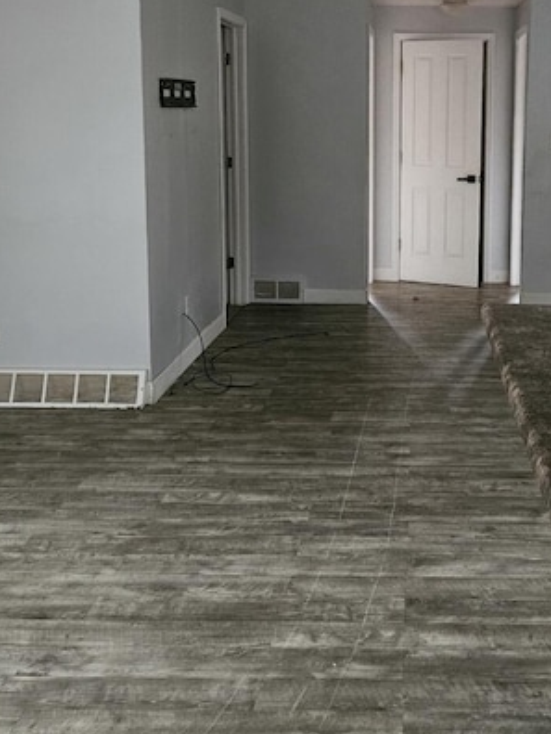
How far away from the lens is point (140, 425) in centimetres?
467

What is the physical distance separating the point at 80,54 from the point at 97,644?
2791 millimetres

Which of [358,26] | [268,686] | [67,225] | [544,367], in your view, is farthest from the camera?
[358,26]

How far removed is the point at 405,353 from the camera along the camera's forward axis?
19.3 ft

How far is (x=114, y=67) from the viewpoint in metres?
4.53

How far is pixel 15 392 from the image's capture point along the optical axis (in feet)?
16.4

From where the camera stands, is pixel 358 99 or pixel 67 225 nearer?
pixel 67 225

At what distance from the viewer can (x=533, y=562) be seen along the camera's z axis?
10.6 ft

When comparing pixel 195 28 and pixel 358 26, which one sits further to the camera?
pixel 358 26

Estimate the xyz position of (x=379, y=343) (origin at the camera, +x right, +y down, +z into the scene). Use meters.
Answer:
(0.65, -0.15, 6.11)

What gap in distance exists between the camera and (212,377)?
543cm

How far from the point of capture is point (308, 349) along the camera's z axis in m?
5.98

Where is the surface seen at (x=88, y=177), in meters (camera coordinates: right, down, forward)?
(-0.87, -0.90, 4.69)

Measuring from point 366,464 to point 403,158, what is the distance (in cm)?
437

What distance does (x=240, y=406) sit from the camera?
16.1 ft

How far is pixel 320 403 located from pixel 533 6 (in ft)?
11.0

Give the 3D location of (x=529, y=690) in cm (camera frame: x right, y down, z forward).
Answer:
(65, 82, 255)

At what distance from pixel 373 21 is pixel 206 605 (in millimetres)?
5866

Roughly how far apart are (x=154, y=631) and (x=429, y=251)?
557cm

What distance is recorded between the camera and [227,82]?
6656 millimetres

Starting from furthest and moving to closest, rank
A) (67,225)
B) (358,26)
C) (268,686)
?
1. (358,26)
2. (67,225)
3. (268,686)

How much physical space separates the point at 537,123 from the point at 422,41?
1514 mm

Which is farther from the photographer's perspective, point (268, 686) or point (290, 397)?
point (290, 397)
